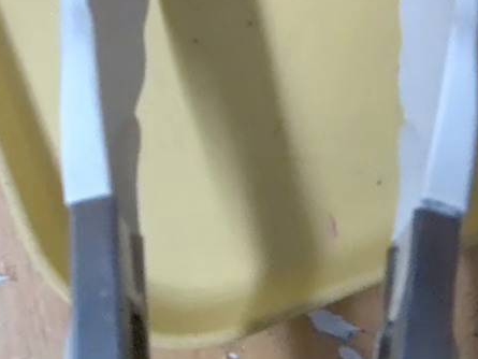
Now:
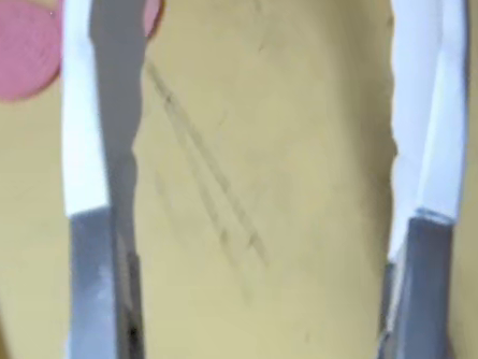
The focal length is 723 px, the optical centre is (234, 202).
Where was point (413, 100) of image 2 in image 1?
moved
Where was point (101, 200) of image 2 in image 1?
moved
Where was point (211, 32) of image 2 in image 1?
out of view
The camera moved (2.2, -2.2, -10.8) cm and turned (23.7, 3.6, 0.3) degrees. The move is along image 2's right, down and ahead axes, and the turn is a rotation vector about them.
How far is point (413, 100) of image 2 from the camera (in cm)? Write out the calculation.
In image 1: it moved, so can't triangulate
Estimated depth: about 10.0 cm
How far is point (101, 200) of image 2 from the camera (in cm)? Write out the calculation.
In image 1: it moved, so can't triangulate
Estimated depth: about 9.4 cm
